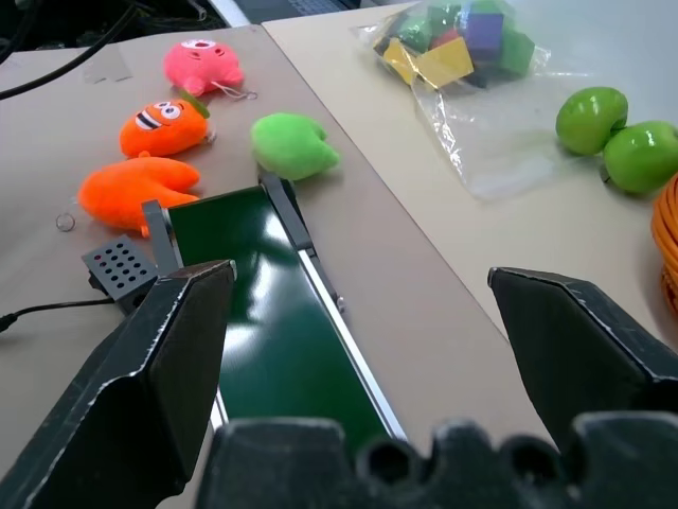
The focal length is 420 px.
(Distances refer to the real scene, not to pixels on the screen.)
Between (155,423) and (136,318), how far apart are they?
1.6cm

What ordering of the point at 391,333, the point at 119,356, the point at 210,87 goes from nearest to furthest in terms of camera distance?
1. the point at 119,356
2. the point at 391,333
3. the point at 210,87

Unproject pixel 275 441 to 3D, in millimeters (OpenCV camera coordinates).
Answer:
(-7, 22, 48)

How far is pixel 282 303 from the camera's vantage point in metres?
0.27

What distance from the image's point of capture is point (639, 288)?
0.37 m

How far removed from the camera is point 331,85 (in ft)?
1.90

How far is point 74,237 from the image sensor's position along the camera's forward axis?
1.243 feet

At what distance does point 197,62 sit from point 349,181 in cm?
24.4

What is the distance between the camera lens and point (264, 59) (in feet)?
2.01

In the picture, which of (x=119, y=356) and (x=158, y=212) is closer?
(x=119, y=356)

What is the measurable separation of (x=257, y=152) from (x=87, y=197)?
0.16m

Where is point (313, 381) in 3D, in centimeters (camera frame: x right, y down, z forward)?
(-1.2, 7.5, 24.1)

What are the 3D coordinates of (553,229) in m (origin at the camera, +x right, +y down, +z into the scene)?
(0.220, -0.021, 0.420)

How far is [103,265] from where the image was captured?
12.94 inches

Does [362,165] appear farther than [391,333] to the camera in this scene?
Yes

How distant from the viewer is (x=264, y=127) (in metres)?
0.43

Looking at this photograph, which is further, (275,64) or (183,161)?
(275,64)

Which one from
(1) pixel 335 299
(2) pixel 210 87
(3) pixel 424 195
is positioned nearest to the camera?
(1) pixel 335 299

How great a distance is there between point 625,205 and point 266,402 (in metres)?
0.43

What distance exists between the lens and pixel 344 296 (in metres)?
0.36

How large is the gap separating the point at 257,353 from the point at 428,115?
1.296 ft

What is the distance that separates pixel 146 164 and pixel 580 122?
17.96 inches

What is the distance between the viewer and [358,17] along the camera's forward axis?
738 millimetres
